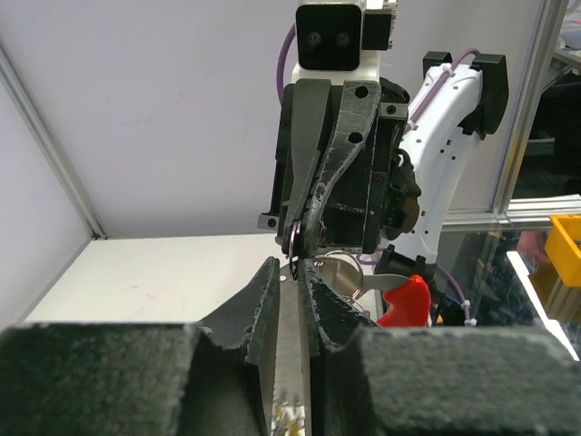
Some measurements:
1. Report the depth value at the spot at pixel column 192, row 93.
Somewhere near 715mm.
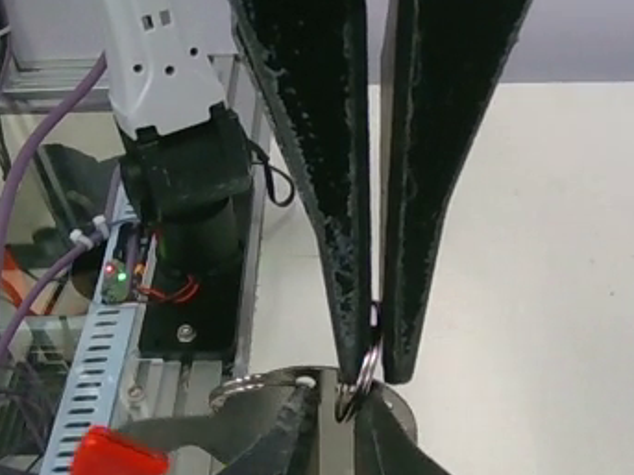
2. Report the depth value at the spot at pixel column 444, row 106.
Somewhere near 100mm.
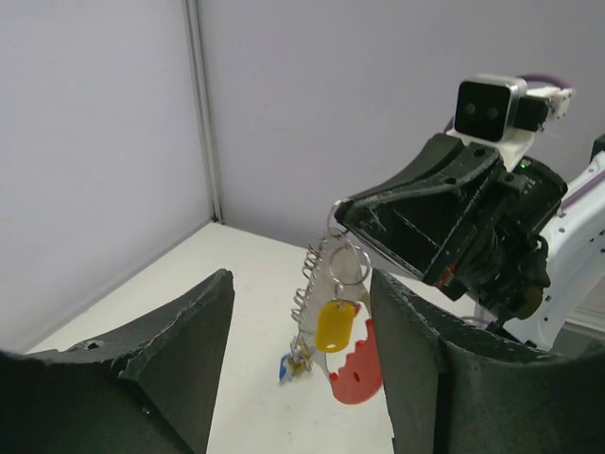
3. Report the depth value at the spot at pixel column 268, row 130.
Somewhere near 887mm.
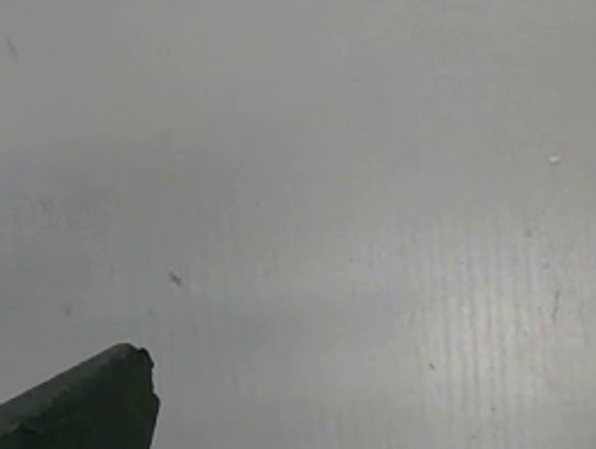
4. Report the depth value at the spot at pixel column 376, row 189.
Somewhere near 307mm.
